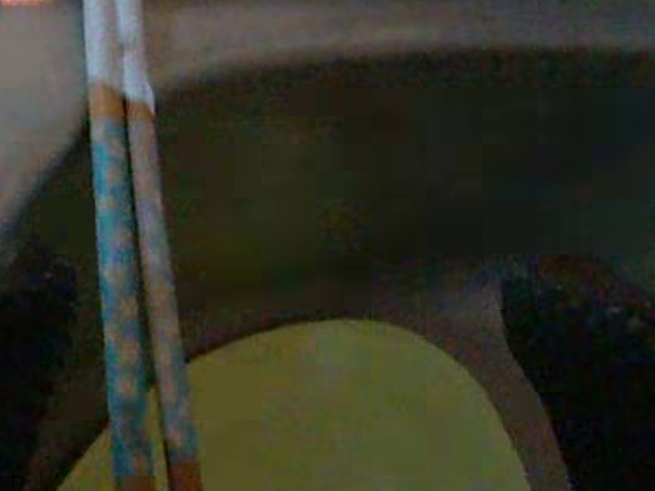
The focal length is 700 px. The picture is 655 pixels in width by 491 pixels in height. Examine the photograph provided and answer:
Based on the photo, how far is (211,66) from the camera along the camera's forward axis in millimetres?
168

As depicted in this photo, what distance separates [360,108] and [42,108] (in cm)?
10.3

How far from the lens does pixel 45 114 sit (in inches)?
5.46

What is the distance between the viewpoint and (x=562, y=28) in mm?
242

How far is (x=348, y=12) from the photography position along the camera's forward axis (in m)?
0.20

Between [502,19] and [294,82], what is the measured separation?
0.269 ft

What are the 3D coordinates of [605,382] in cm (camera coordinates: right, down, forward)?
(3.1, 1.6, 8.3)

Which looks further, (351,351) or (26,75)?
(351,351)

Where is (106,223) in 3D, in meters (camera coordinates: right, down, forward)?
(-0.043, -0.004, 0.132)

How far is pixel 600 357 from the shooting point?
85 millimetres

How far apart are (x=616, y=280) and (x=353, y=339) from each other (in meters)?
0.24

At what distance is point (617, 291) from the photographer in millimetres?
89

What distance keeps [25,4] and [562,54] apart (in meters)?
0.17

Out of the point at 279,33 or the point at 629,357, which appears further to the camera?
the point at 279,33

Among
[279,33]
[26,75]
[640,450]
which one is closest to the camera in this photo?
[640,450]

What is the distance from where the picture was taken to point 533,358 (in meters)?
0.10

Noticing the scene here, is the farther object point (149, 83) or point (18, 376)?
point (149, 83)

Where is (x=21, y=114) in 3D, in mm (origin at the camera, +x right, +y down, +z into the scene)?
(-63, -27, 136)

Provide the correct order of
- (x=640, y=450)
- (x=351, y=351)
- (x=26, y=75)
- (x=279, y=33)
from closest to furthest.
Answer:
(x=640, y=450)
(x=26, y=75)
(x=279, y=33)
(x=351, y=351)

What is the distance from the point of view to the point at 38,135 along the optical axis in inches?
5.35

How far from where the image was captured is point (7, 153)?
0.429 feet

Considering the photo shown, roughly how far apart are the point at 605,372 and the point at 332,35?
0.436 ft

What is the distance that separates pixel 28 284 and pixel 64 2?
0.10 m
